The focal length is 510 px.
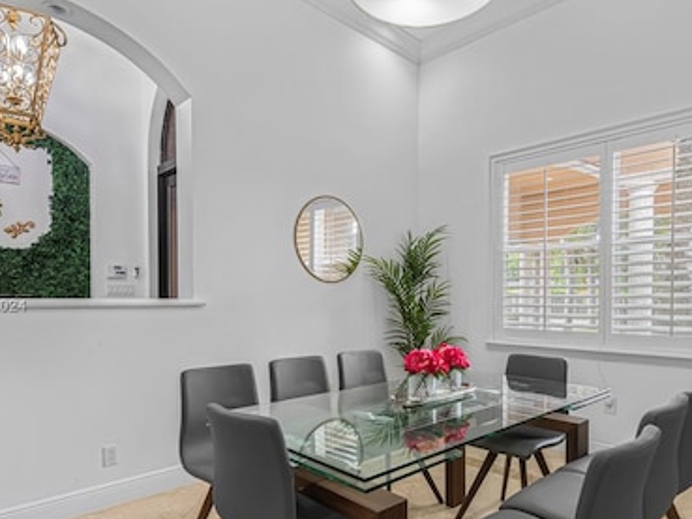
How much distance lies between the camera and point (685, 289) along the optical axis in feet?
10.5

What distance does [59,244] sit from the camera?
489 centimetres

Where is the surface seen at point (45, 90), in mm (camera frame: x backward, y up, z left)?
(-3605, 1075, 1936)

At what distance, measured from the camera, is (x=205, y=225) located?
3501 millimetres

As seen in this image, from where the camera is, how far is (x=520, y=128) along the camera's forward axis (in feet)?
13.8

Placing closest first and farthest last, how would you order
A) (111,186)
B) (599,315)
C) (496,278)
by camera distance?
1. (599,315)
2. (496,278)
3. (111,186)

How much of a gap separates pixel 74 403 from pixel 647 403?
3664 millimetres

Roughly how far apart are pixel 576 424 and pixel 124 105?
4964mm

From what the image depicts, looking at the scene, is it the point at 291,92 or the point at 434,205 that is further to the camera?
the point at 434,205

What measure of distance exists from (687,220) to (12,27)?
4.34 metres

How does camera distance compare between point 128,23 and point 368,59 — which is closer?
point 128,23

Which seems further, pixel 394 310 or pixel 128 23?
pixel 394 310

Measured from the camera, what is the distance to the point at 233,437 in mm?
1539

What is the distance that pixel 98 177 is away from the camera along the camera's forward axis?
512 centimetres

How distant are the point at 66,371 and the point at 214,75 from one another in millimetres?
2116

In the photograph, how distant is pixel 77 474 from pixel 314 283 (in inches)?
79.6

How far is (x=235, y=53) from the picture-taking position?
3784 millimetres

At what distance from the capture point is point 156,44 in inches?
134

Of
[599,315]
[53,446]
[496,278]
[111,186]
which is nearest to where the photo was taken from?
[53,446]

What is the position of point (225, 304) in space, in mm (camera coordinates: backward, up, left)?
(-3571, -329, 815)

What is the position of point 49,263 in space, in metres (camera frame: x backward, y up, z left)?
(-4.84, -0.06, 2.65)

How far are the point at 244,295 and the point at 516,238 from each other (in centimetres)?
228

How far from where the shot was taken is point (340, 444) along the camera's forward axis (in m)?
1.79
